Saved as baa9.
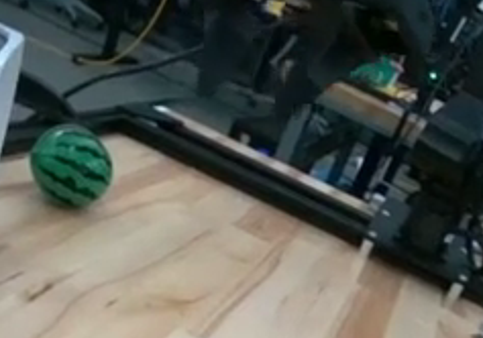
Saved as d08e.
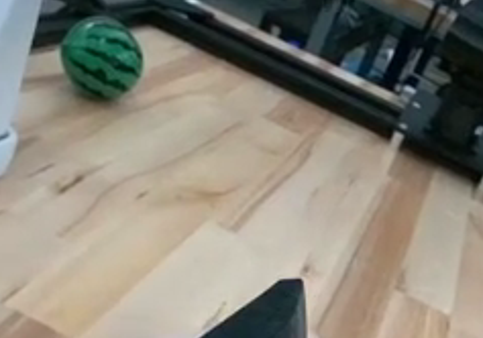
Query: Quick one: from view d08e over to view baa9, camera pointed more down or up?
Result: up
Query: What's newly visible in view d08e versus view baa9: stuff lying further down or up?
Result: down
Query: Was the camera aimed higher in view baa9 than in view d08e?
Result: yes
